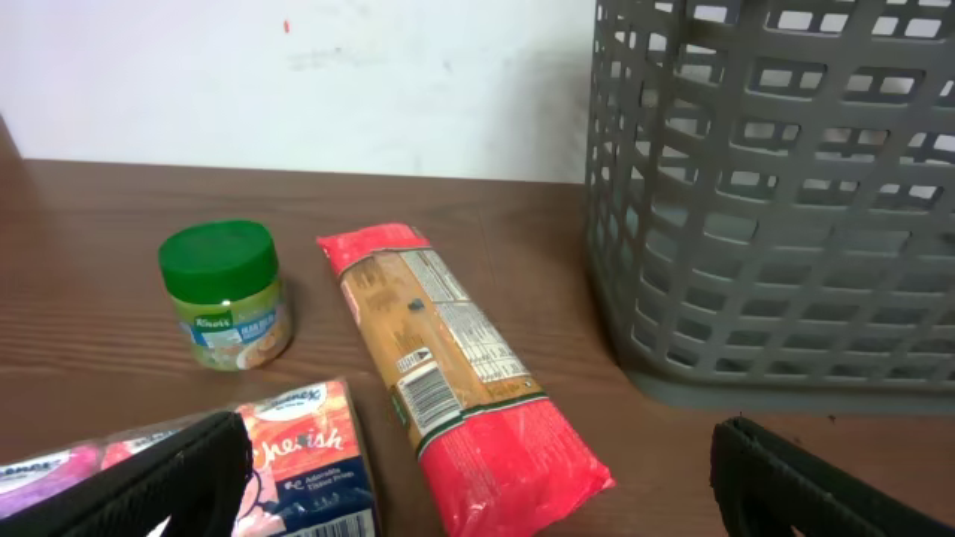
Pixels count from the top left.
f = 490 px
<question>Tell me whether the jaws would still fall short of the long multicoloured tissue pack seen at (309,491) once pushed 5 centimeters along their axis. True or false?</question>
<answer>True.</answer>
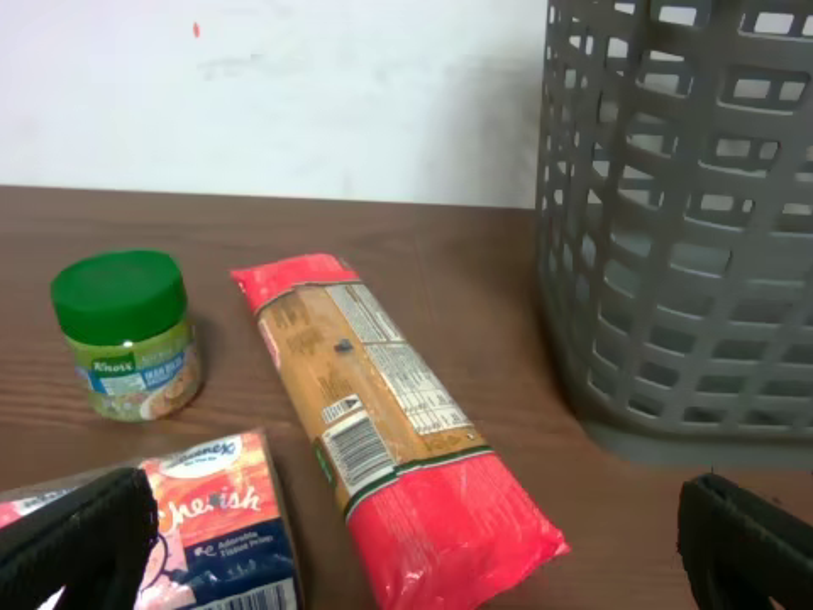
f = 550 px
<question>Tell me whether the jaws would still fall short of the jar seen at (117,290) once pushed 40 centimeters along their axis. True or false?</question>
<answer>False.</answer>
